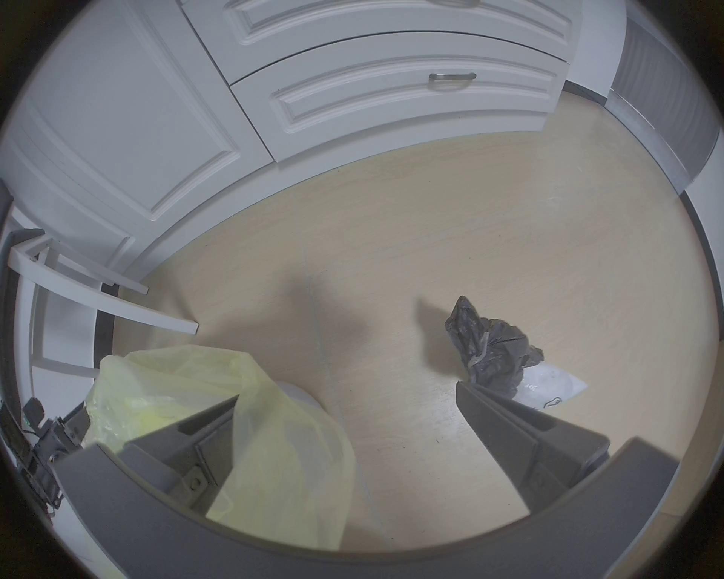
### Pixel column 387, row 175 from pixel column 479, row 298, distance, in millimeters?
From pixel column 387, row 175 to pixel column 479, row 298 it is 313 millimeters.

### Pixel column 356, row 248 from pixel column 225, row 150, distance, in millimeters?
From pixel column 356, row 248 to pixel column 225, row 150 it is 330 millimeters.

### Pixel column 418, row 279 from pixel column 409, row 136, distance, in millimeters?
From pixel column 418, row 279 to pixel column 409, row 136 it is 353 millimeters.

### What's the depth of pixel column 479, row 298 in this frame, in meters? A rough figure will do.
The camera is separated from pixel column 479, row 298 by 0.28 meters.

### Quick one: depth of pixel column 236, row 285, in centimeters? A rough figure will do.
Measured from the camera, pixel column 236, row 285 is 37 centimeters away.

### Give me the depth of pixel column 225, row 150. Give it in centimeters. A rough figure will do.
Pixel column 225, row 150 appears at a camera distance of 28 centimeters.

